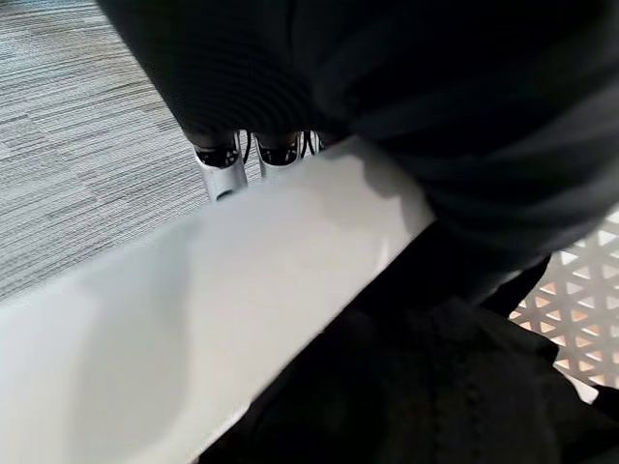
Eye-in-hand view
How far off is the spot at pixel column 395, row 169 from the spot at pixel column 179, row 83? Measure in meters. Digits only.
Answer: 0.057
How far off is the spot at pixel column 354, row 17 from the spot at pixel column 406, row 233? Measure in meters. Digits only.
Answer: 0.049
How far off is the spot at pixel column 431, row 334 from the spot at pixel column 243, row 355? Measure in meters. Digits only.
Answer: 0.053
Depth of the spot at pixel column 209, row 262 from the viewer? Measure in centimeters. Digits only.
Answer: 6.1
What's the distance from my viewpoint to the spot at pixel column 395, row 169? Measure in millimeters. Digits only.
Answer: 80
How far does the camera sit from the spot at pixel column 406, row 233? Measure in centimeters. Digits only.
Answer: 8.1
